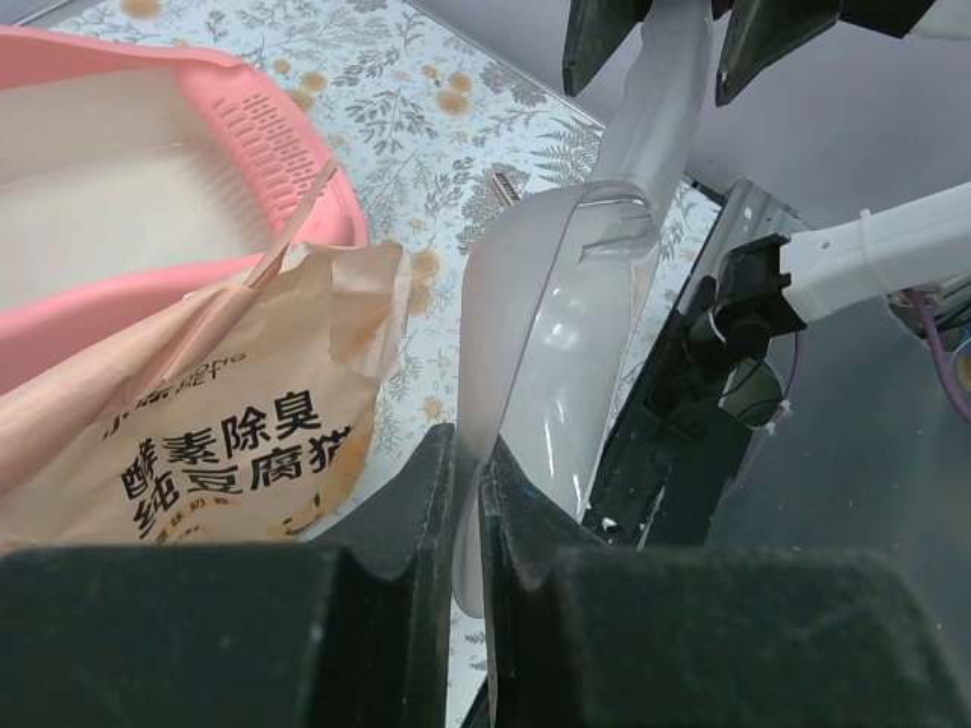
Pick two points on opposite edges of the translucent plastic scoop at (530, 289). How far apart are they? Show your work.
Real span ≈ 4.8 cm
Endpoints: (465, 271), (634, 320)
Apparent span = √((634 − 465)² + (320 − 271)²) = 176 px
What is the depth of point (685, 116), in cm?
18.5
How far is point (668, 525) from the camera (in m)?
0.54
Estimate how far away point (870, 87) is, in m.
0.64
